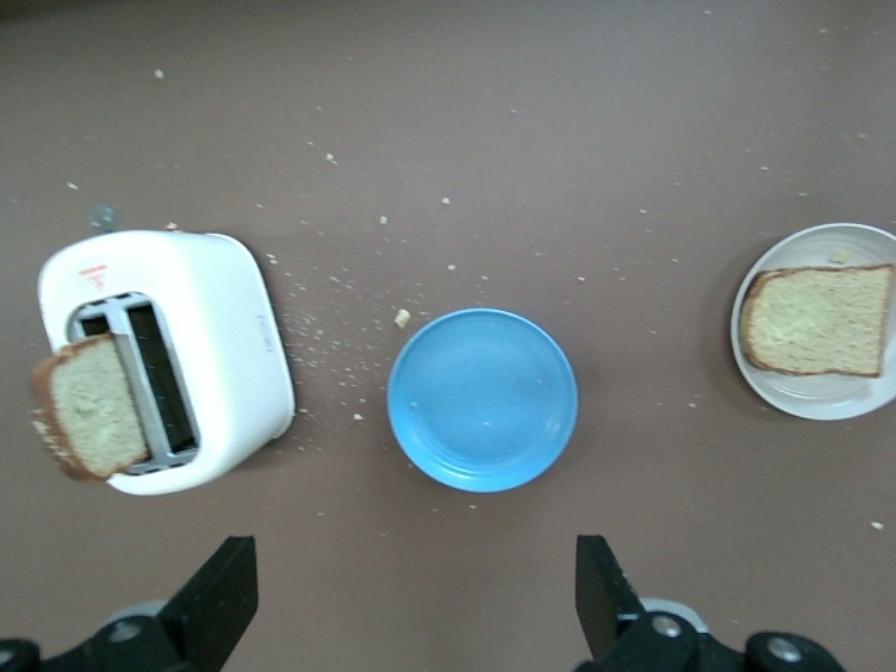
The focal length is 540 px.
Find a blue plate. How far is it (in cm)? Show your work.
Pixel: (483, 398)
Opposite edges: (416, 465), (547, 335)
Size in pixels = sqrt((547 - 416)**2 + (465 - 335)**2) = 185 px
Physical size ~ 19.7 cm
Depth = focal length * physical size / size in pixels = 540 * 19.7 / 185 = 57.5 cm
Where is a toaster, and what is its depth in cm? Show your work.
Pixel: (182, 301)
Opposite edges: (130, 232), (212, 478)
Size in pixels = sqrt((212 - 130)**2 + (478 - 232)**2) = 259 px
Physical size ~ 21.1 cm
Depth = focal length * physical size / size in pixels = 540 * 21.1 / 259 = 44.0 cm
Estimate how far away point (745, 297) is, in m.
0.55
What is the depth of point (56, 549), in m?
0.65
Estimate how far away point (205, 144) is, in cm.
57.2
